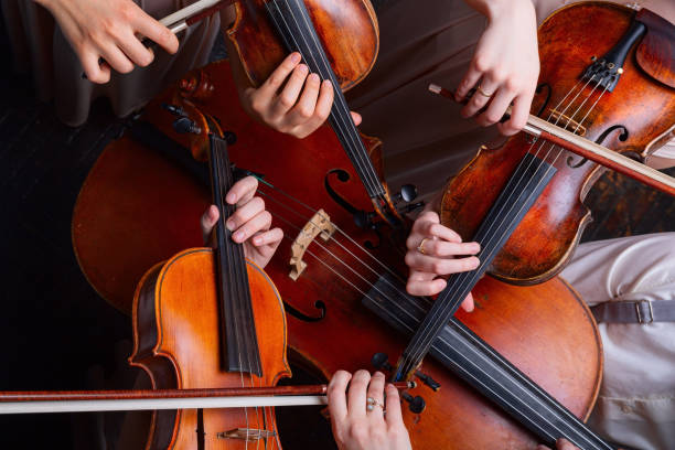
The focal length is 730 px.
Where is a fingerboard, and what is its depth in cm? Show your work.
Position in the image: (232, 276)
Opposite edges: (212, 135), (243, 371)
Apparent size = sqrt((243 - 212)^2 + (371 - 135)^2) = 238 px
Actual size: about 27.1 cm
Depth = focal length * actual size / apparent size = 730 * 27.1 / 238 = 83.1 cm
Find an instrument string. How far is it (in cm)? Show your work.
Position in the image: (472, 276)
Opposite edges: (404, 373), (589, 79)
Apparent size = sqrt((589 - 404)^2 + (373 - 79)^2) = 347 px
Actual size: about 42.8 cm
Depth = focal length * actual size / apparent size = 730 * 42.8 / 347 = 90.0 cm
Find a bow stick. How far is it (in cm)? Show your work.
Position in the image: (588, 150)
Opposite edges: (431, 84), (674, 185)
Apparent size = sqrt((674 - 431)^2 + (185 - 84)^2) = 263 px
Actual size: about 32.1 cm
Depth = focal length * actual size / apparent size = 730 * 32.1 / 263 = 89.1 cm
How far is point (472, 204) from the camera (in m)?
0.921
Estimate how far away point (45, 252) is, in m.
1.254
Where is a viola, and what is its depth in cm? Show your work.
Position in the image: (212, 330)
Opposite edges: (209, 118), (212, 446)
Apparent size = sqrt((212 - 209)^2 + (446 - 118)^2) = 328 px
Actual size: about 36.3 cm
Depth = focal length * actual size / apparent size = 730 * 36.3 / 328 = 80.8 cm
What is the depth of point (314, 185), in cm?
99.7
